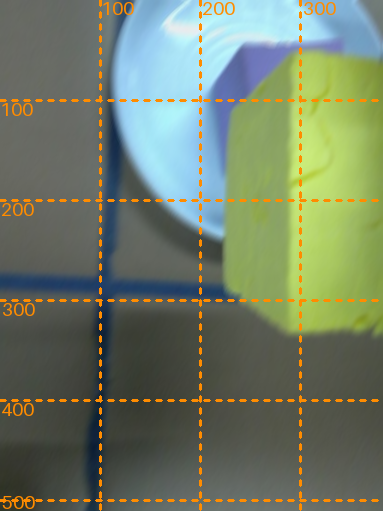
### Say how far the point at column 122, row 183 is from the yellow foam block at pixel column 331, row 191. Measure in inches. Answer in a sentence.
As the crow flies, the point at column 122, row 183 to the yellow foam block at pixel column 331, row 191 is 7.7 in.

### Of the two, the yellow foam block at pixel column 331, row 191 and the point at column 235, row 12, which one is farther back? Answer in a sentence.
As for the yellow foam block at pixel column 331, row 191 and the point at column 235, row 12, the farther away is the point at column 235, row 12.

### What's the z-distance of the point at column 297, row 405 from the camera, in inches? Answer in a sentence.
The point at column 297, row 405 has a depth from the camera of 11.5 in.

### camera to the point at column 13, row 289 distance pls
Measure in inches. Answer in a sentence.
In camera coordinates, the point at column 13, row 289 has a depth of 10.2 in.

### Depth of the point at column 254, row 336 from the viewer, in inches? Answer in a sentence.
The scene depth at the point at column 254, row 336 is 11.3 in.

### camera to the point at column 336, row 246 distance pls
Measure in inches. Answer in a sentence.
In camera coordinates, the point at column 336, row 246 has a depth of 3.7 in.

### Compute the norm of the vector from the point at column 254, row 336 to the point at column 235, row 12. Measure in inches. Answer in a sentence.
Going straight from the point at column 254, row 336 to the point at column 235, row 12 covers 8.6 in.

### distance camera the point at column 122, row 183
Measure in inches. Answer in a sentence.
The distance between the lens and the point at column 122, row 183 is 10.7 in.

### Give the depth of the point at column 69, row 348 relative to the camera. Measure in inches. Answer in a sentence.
The point at column 69, row 348 appears at a camera distance of 10.4 in.

